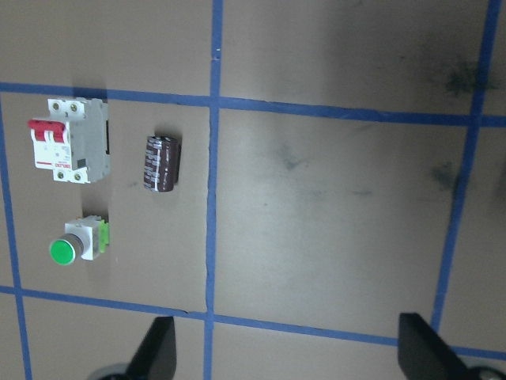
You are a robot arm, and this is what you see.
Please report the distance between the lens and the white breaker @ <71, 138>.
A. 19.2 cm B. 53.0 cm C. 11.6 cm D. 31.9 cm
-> D
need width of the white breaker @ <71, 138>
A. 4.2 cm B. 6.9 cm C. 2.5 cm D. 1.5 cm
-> B
